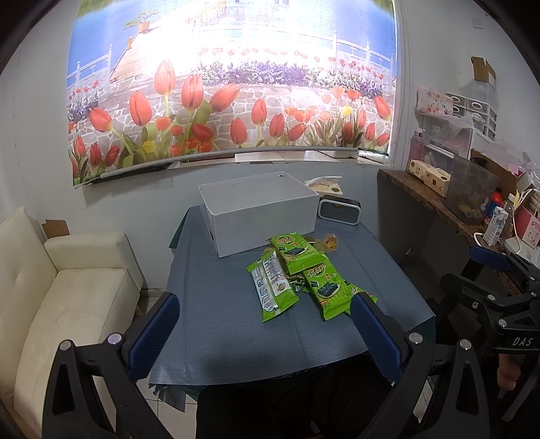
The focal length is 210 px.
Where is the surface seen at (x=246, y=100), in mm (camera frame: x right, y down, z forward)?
(-69, -464, 616)

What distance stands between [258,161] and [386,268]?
1.935 feet

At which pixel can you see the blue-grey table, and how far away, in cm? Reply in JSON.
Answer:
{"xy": [216, 324], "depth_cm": 34.9}

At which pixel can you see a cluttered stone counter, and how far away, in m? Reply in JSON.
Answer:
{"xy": [435, 200], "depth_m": 0.580}

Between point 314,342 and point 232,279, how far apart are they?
0.219m

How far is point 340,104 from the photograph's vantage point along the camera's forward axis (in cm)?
69.1

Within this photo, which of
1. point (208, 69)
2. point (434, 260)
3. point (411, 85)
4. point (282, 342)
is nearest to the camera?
point (282, 342)

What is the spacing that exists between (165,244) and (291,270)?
73.8 cm

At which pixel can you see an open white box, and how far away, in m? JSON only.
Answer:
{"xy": [258, 210], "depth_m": 0.478}

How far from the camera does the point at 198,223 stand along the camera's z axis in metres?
0.634

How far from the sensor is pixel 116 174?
0.616m

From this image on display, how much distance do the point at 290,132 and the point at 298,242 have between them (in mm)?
484

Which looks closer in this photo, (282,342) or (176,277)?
(282,342)

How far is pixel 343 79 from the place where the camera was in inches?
24.47

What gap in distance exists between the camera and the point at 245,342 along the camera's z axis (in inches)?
12.70

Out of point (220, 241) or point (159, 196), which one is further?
point (159, 196)

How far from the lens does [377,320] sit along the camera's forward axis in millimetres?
79

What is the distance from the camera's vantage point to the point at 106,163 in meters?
0.588

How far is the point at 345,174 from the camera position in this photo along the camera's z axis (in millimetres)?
854

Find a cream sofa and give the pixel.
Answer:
[60,297]

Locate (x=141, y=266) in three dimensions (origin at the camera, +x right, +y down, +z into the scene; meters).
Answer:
(-0.666, 0.174, 0.953)
